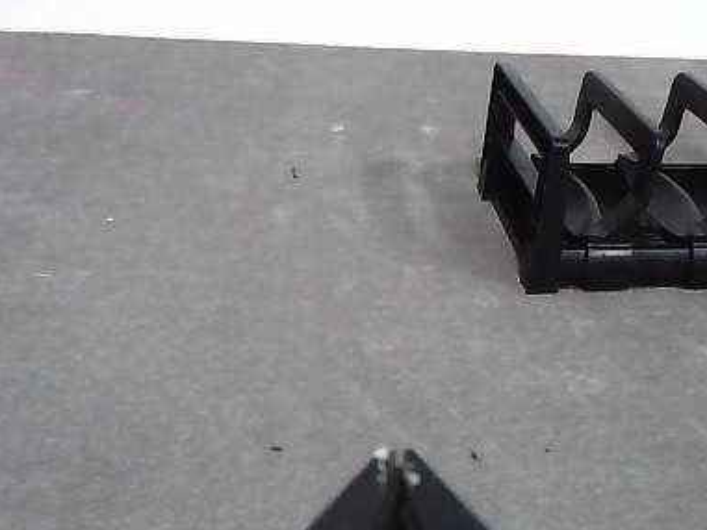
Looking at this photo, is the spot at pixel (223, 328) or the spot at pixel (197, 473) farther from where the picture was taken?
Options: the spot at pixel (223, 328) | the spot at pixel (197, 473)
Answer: the spot at pixel (223, 328)
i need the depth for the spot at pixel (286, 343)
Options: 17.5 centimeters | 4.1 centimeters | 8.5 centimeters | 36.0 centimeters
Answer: 36.0 centimeters
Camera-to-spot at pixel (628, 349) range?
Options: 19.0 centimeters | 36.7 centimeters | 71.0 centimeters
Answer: 36.7 centimeters
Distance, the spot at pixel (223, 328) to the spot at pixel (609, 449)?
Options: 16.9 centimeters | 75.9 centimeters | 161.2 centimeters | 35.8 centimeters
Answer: 16.9 centimeters
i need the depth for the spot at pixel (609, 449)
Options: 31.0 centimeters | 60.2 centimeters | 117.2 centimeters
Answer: 31.0 centimeters
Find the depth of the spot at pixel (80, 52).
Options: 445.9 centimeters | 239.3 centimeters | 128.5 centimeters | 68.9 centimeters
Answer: 68.9 centimeters
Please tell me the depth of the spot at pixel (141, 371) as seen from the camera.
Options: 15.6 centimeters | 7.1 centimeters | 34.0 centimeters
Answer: 34.0 centimeters
